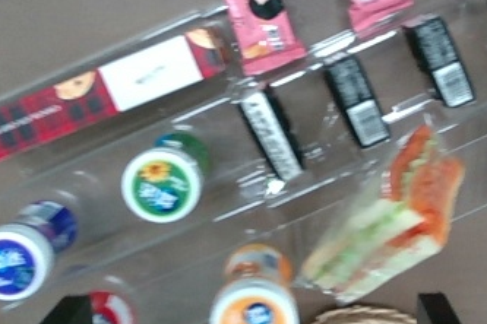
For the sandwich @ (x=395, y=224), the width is 58 millimeters.
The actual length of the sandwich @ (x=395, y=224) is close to 139 millimeters.
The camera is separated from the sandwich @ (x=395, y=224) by 337 millimeters.
